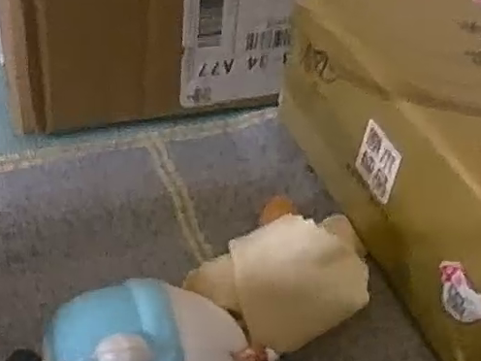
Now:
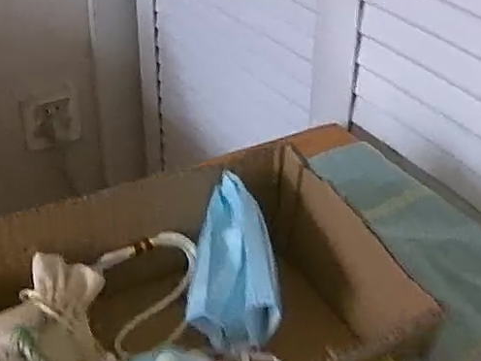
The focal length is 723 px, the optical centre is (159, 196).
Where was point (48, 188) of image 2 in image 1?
out of view
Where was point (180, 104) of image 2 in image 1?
out of view
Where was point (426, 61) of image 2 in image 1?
out of view
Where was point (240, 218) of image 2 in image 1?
out of view
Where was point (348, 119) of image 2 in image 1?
out of view
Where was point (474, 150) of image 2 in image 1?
out of view
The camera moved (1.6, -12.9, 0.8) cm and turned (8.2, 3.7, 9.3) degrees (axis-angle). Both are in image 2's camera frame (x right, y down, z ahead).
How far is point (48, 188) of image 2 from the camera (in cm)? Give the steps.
Match in image 1: out of view, so can't triangulate
Depth by eye ~ 108.2 cm
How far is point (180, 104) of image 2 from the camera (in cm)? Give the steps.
Match in image 1: out of view, so can't triangulate
Depth by eye ~ 93.2 cm
